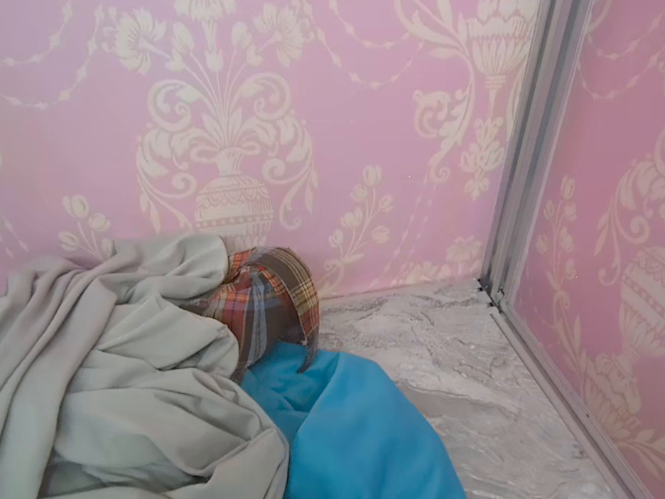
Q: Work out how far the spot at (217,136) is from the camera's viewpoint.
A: 47.1 centimetres.
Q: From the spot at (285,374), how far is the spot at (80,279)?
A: 18.7 centimetres.
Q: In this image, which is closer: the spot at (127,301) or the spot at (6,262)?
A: The spot at (127,301).
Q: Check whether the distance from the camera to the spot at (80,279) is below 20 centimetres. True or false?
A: False.
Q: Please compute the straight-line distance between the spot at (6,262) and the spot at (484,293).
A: 53.3 centimetres.
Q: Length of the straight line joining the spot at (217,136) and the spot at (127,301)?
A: 16.6 centimetres.
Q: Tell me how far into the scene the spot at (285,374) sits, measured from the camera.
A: 44.3 centimetres.
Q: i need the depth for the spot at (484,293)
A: 60.6 centimetres.
